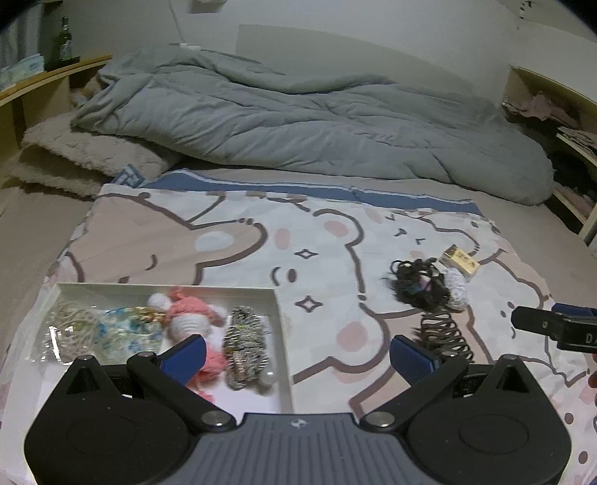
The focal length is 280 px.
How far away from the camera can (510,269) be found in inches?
19.35

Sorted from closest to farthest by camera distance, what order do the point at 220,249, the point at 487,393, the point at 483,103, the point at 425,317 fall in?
the point at 487,393 < the point at 425,317 < the point at 220,249 < the point at 483,103

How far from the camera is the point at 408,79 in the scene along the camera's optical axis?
0.955m

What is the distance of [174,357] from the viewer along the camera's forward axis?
0.106 metres

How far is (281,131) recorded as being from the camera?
0.643m

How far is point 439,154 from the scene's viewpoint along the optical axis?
2.417 ft

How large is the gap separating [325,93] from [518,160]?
0.836 meters

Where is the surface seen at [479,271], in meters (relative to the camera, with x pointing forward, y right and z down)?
(0.480, 0.367, -0.003)

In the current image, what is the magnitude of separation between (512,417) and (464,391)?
3.4cm

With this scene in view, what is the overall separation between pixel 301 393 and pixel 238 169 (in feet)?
1.822

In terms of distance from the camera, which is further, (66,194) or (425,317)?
(66,194)

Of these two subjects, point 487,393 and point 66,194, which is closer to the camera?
point 487,393

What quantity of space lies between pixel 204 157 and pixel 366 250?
0.446 m

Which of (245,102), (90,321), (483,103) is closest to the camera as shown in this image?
(90,321)

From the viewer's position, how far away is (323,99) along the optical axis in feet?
2.681

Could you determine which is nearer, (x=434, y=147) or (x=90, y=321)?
(x=90, y=321)

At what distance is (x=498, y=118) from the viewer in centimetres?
91.1

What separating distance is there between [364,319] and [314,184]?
37.7cm

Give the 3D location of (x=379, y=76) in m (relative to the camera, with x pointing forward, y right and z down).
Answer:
(0.879, 0.324, -0.785)

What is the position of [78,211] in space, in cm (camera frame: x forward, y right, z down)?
(45.4, -47.6, -13.3)

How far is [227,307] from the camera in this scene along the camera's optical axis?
338 mm

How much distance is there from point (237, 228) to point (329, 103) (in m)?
0.639

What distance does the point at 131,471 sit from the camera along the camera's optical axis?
0.037m
